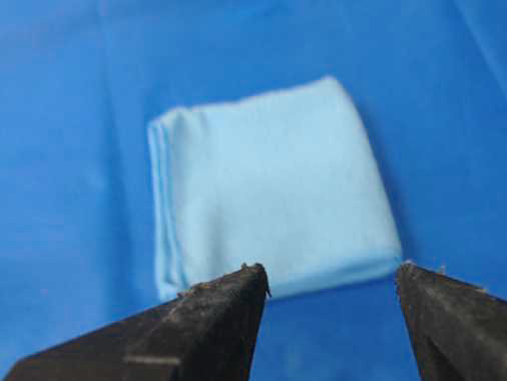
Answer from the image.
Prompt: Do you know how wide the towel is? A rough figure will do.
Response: 14 centimetres

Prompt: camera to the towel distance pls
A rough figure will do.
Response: 42 centimetres

